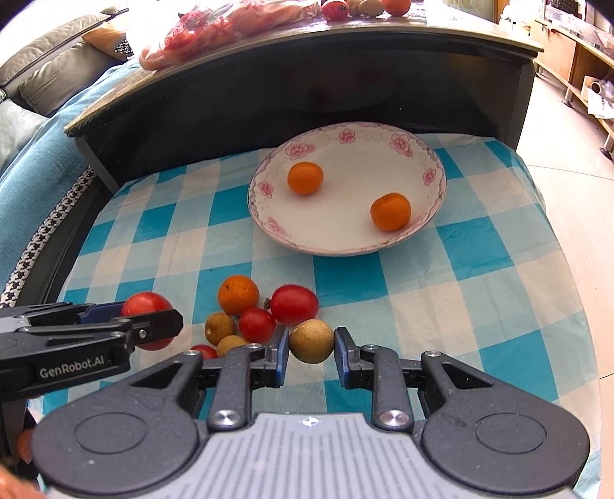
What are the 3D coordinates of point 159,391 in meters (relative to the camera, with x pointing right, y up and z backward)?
(-0.039, -0.032, -0.061)

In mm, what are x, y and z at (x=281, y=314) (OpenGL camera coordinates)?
(-20, -35, -204)

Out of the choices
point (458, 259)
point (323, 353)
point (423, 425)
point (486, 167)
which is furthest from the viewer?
point (486, 167)

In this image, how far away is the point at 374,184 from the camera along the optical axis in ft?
0.880

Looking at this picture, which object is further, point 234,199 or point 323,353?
point 234,199

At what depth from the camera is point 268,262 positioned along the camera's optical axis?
25.4cm

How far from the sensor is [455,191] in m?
0.248

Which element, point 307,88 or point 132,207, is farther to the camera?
point 132,207

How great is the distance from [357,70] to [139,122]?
0.287m

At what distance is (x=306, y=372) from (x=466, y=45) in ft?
1.100

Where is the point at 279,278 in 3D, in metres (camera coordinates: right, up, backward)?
(-0.025, -0.010, -0.242)

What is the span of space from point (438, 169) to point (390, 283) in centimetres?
11.3

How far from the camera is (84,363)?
0.082m

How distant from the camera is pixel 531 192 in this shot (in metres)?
0.219

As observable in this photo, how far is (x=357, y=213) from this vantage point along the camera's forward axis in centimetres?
25.4

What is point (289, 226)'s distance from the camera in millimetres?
254

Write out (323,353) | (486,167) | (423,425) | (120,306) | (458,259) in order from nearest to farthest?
(423,425) → (323,353) → (120,306) → (458,259) → (486,167)

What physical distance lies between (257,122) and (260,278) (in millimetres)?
199

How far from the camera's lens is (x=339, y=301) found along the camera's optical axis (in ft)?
0.718

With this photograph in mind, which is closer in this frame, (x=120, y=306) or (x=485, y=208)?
(x=120, y=306)

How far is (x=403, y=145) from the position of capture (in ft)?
0.878

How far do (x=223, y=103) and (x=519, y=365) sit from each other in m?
0.387

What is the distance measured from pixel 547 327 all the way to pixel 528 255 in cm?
6.6
